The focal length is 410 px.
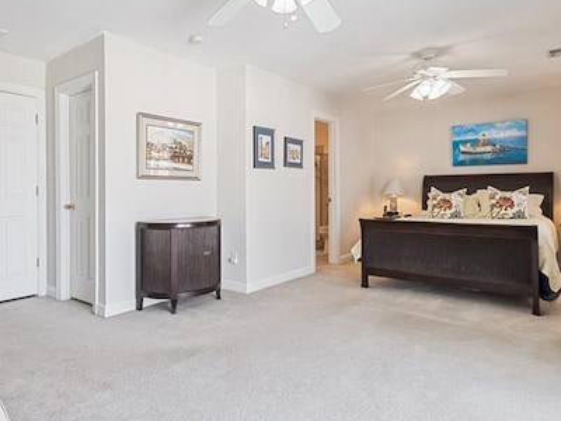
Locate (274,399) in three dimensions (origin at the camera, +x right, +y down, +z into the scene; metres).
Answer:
(-0.04, 0.95, 2.13)

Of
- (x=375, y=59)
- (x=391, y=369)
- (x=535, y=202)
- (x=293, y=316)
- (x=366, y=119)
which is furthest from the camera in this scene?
(x=366, y=119)

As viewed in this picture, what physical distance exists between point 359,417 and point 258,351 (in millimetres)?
929

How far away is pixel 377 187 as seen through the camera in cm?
712

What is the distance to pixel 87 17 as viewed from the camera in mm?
3048

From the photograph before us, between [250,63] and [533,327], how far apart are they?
3.48 meters

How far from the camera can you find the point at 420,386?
7.64 feet

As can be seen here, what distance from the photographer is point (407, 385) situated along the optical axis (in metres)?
2.34

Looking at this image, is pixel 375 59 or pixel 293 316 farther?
pixel 375 59

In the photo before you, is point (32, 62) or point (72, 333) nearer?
point (72, 333)

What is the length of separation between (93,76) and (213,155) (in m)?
1.50

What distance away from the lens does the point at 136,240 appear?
3741mm

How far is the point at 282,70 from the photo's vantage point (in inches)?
183

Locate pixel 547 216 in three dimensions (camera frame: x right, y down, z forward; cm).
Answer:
(346, 7, 572)

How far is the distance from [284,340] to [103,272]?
5.58ft

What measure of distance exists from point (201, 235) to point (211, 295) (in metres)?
0.77

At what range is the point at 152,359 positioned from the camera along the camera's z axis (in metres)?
2.57

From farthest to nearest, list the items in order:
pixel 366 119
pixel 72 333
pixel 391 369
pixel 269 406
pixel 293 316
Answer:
pixel 366 119 > pixel 293 316 > pixel 72 333 > pixel 391 369 > pixel 269 406

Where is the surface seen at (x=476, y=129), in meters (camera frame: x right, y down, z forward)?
(2.83, -1.19, 6.26)

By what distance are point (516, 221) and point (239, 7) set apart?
367cm

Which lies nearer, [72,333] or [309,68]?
[72,333]

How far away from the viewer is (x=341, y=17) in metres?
3.21

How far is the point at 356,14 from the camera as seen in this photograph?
3.17 metres
